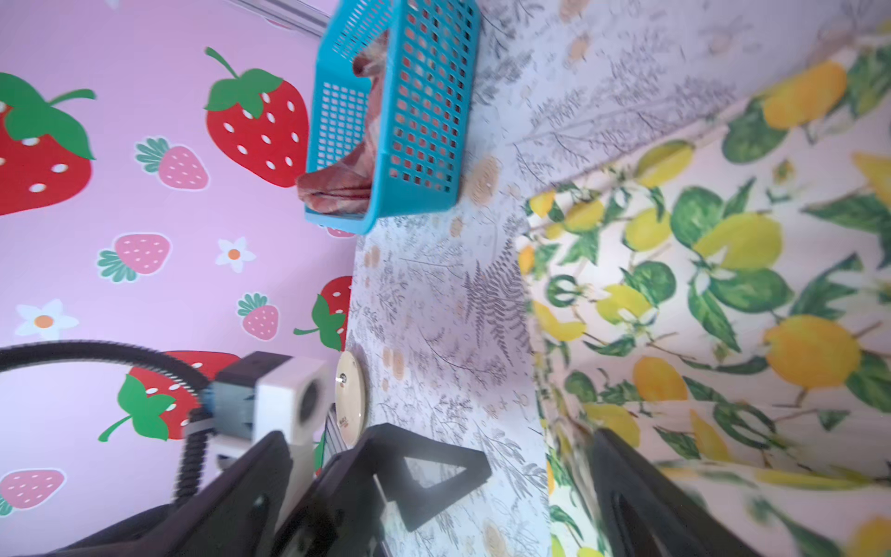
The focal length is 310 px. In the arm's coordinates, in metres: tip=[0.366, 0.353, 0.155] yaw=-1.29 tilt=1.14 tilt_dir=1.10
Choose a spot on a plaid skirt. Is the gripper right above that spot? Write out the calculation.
Plaid skirt: at (347, 188)
Spot straight below the gripper: (651, 400)
Offset right in the picture ≈ -0.304 m
Offset up in the picture ≈ 0.214 m
Picture right, in the arm's axes = (cos(yaw), sin(yaw)) = (cos(-1.29), sin(-1.29)) = (0.277, -0.961)
Picture up, in the arm's axes = (-sin(yaw), cos(yaw)) = (0.961, 0.277)
Move = offset right × picture right + offset up × picture up = -0.304 × (0.277, -0.961) + 0.214 × (0.961, 0.277) = (0.121, 0.351) m
Goal = tip + move = (0.366, 0.353) + (0.121, 0.351) = (0.487, 0.704) m
Length of the move = √(0.121² + 0.351²) = 0.371 m
Lined up (within 0.02 m)? 0.371 ≥ 0.02, so no
